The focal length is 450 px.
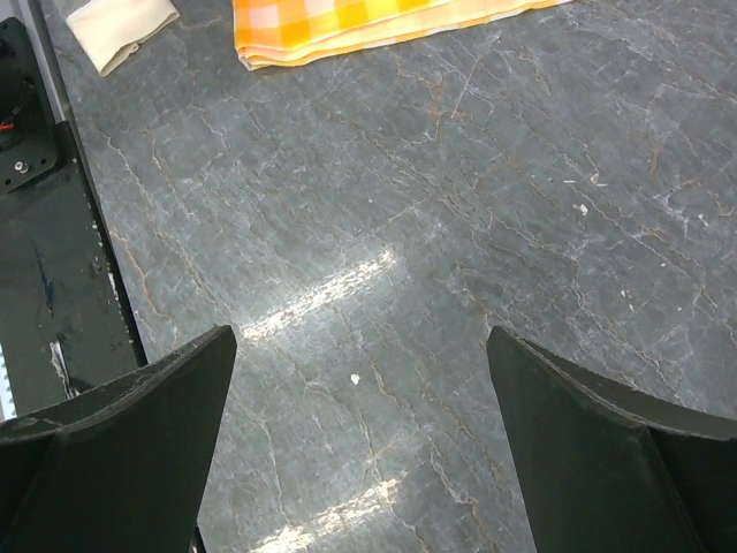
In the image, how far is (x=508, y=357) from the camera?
5.17 inches

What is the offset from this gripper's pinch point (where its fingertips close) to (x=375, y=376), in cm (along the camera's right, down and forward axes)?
(0.9, 5.0, 17.3)

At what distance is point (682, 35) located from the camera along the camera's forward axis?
33.4 cm

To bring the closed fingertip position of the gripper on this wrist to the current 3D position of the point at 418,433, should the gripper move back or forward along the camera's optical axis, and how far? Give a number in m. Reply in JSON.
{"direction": "forward", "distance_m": 0.159}

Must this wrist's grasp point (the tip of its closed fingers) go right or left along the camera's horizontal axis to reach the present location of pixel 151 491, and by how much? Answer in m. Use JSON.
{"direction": "left", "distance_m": 0.043}

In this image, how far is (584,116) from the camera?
13.17 inches

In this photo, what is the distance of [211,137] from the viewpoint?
39.7cm

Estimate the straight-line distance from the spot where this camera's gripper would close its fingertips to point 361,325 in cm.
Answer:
18.4

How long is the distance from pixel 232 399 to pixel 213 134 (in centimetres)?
22.9

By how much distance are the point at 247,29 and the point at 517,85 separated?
240mm

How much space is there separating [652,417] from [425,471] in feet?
0.814

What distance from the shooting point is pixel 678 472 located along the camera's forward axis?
61mm

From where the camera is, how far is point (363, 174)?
359 mm

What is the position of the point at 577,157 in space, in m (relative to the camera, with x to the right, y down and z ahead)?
(0.155, -0.088, 0.329)

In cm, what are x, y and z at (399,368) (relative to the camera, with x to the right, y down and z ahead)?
(2.3, 6.4, 32.0)

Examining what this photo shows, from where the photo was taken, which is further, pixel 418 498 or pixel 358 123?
pixel 358 123

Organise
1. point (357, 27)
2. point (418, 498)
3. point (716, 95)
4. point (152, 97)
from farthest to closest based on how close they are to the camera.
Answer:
point (152, 97) > point (357, 27) > point (716, 95) > point (418, 498)

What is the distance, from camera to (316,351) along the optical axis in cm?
33.5

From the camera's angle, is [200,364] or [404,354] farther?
[404,354]

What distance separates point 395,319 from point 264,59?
25.3 cm

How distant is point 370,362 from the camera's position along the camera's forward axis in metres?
0.325

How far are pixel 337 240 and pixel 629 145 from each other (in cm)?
22.4

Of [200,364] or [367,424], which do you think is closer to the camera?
[200,364]

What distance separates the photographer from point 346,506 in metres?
0.307

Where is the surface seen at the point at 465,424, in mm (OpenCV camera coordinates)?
(67, 99, 303)

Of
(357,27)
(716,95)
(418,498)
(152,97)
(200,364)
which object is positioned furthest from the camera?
(152,97)

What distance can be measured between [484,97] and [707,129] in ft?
0.518
